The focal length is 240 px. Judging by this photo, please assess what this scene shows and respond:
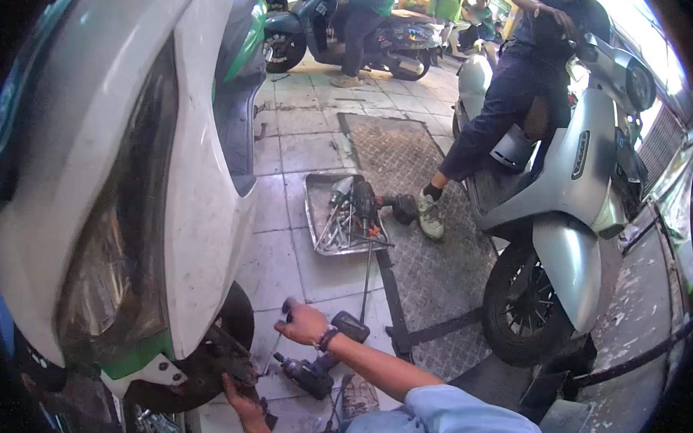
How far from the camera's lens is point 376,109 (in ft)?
5.17

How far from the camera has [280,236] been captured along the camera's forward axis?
87.9 centimetres

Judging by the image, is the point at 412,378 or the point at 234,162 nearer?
the point at 412,378

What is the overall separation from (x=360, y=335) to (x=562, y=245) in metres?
0.66

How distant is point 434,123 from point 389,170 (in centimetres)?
79.4

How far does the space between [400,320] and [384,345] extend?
107 mm

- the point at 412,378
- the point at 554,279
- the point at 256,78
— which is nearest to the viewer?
the point at 412,378

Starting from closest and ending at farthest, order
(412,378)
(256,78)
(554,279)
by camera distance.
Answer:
(412,378) → (554,279) → (256,78)

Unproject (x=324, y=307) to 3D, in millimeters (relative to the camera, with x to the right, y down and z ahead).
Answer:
(-75, 305, 754)

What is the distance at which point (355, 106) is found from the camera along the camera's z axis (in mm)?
1551

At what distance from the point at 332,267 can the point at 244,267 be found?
31.6 centimetres

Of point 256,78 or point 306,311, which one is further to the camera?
point 256,78

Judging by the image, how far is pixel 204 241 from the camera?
0.17 m

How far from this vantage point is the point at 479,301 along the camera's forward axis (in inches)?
32.92

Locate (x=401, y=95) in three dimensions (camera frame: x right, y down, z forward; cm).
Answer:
(47.7, -104.7, 183.8)

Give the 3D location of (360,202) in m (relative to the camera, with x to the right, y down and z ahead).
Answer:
(0.052, -0.053, 0.905)

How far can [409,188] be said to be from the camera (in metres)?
1.14

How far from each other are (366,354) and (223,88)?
862mm

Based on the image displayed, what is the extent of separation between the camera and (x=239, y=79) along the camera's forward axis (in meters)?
0.67

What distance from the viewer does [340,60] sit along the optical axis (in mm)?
1709

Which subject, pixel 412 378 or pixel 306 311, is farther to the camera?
pixel 306 311

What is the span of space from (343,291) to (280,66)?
1942 millimetres

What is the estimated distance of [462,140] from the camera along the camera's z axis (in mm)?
856
